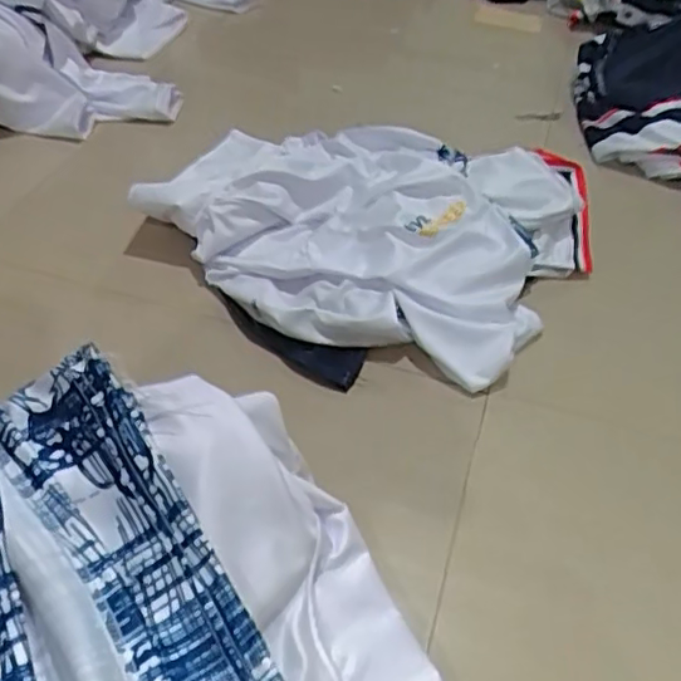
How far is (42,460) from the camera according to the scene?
410 mm

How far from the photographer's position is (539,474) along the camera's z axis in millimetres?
639

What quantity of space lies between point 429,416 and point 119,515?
339 mm

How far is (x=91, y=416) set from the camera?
426 mm

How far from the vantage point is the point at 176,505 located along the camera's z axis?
15.18 inches

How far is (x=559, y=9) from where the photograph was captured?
55.28 inches

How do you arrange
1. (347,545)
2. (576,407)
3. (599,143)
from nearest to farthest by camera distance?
(347,545) → (576,407) → (599,143)

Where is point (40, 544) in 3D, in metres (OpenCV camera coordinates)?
(-0.157, 0.107, 0.375)

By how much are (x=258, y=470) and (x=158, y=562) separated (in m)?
0.082

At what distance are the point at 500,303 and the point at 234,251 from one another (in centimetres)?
29.4

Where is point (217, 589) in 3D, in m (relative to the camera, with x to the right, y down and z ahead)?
(-0.063, 0.129, 0.370)

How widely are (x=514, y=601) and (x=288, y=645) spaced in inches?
8.84

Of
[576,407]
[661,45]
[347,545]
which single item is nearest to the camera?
[347,545]

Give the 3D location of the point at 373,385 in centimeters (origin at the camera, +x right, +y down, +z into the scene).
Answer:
(3.3, 4.4, 70.5)

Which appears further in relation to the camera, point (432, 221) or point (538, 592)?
point (432, 221)

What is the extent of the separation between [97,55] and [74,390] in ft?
2.627

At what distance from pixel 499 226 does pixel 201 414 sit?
44.2 centimetres

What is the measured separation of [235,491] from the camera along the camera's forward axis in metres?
0.423

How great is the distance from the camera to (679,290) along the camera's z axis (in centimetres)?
79.3

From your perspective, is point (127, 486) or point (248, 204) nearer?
point (127, 486)

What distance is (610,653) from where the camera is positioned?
541 millimetres

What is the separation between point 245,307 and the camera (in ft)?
2.441
